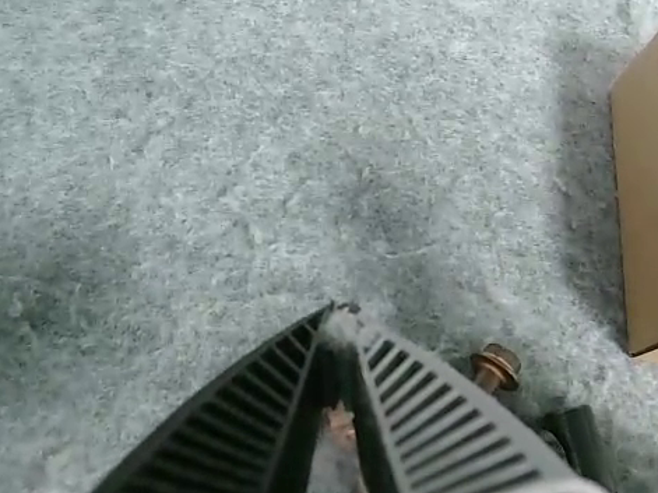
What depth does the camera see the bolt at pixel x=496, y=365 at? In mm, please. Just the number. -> 230
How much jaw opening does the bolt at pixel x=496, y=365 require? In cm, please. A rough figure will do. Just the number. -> 2
